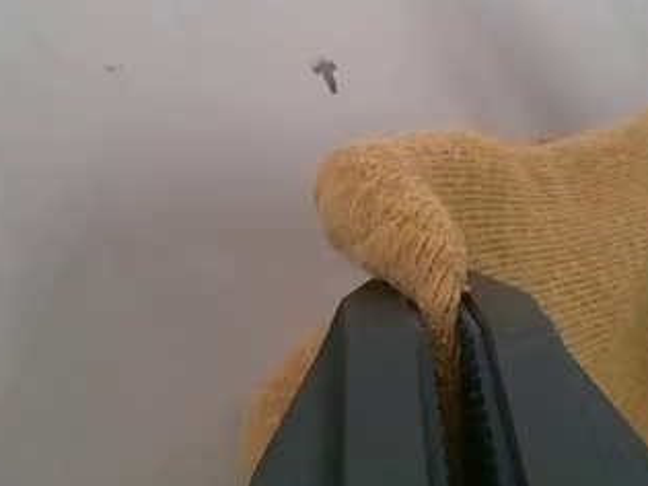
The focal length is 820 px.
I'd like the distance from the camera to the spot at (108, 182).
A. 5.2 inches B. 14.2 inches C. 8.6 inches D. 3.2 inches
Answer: A.
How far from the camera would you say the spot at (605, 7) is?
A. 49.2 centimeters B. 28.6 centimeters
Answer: B.
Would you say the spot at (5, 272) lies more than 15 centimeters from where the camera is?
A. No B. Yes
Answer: A.
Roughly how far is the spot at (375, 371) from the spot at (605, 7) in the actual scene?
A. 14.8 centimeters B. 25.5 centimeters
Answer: B.
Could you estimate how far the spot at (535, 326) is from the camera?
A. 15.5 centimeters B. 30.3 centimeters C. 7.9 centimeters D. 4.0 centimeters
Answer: C.
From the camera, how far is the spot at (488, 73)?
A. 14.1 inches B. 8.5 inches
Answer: B.
